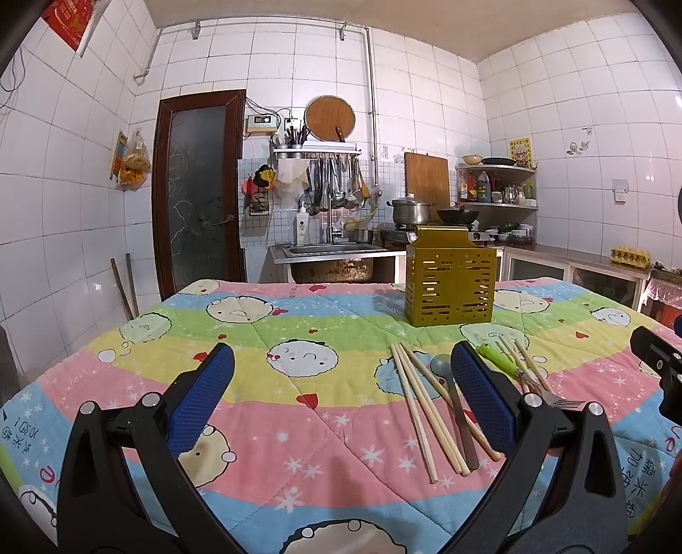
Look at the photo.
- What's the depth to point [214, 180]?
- 1546 mm
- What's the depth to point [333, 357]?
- 333 mm
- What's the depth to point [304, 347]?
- 361 mm
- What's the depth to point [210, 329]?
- 388 mm
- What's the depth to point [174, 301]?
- 503 mm
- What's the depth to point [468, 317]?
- 416 mm
